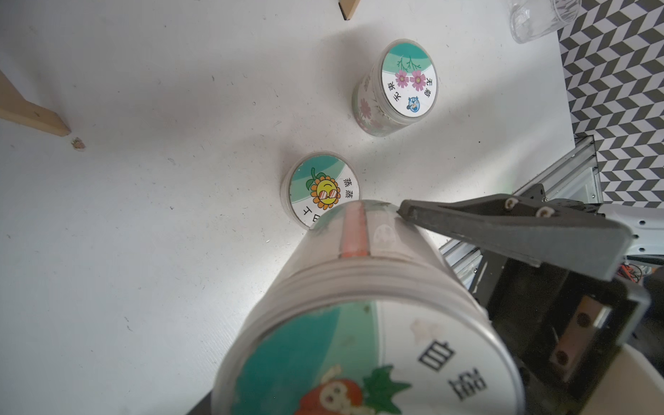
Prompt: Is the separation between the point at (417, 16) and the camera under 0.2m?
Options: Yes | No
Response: No

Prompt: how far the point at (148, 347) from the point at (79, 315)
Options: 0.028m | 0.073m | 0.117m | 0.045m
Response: 0.073m

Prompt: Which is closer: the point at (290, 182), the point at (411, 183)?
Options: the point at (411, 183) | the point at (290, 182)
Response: the point at (290, 182)

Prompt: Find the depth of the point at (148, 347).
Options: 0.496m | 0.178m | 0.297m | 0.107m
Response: 0.297m

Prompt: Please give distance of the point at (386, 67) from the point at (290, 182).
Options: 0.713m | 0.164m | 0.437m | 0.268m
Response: 0.164m

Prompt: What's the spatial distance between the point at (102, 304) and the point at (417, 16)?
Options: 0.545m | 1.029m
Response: 0.545m

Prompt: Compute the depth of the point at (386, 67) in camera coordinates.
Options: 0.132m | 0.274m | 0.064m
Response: 0.274m

